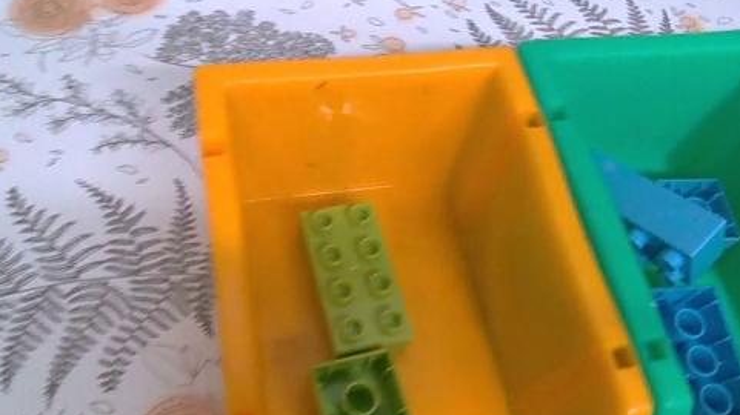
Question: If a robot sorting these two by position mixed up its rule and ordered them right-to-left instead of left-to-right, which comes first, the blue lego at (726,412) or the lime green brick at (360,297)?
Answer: The blue lego

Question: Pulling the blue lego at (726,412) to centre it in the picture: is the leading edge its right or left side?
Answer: Left

